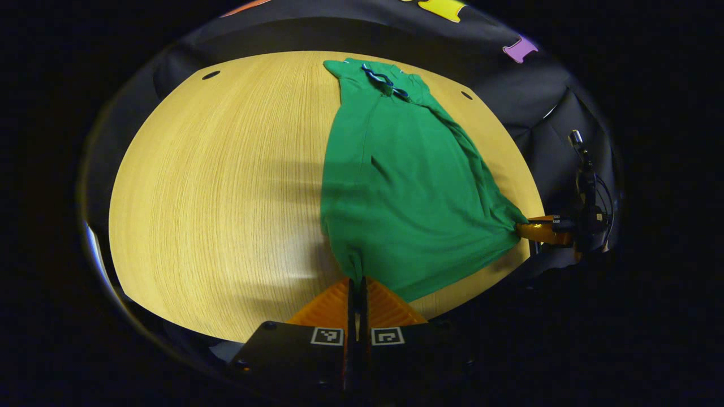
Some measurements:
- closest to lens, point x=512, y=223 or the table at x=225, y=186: the table at x=225, y=186
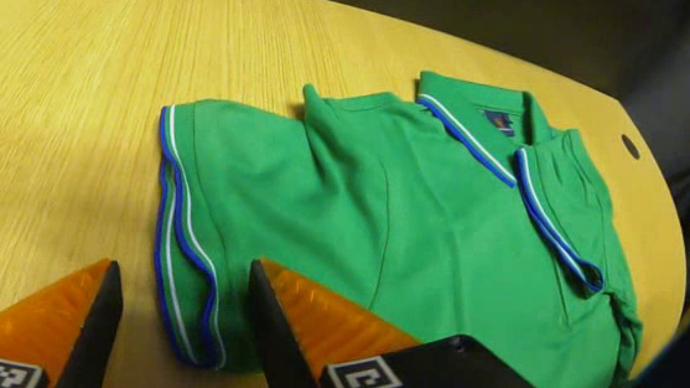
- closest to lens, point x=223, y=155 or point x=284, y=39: point x=223, y=155
